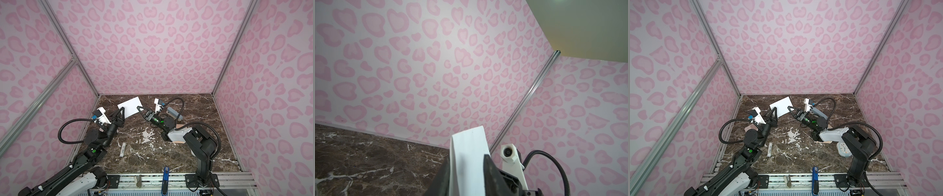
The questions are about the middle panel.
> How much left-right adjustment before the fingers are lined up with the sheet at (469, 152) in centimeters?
0.3 cm right
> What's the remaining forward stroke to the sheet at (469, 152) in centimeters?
1.2 cm
